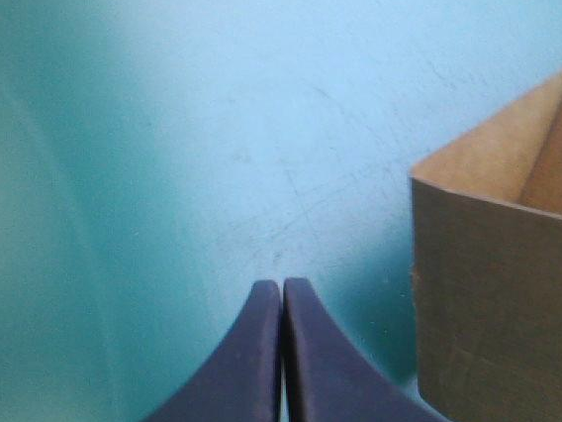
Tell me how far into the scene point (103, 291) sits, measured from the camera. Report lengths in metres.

Depth: 0.338 metres.

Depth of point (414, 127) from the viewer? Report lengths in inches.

Around 15.8 inches.

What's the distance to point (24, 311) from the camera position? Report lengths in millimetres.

329 millimetres from the camera.

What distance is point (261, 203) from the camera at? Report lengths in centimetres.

Roughly 36.9 centimetres from the viewpoint.

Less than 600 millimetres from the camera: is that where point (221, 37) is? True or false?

true

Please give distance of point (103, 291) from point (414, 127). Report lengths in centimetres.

It comes to 27.0 centimetres.

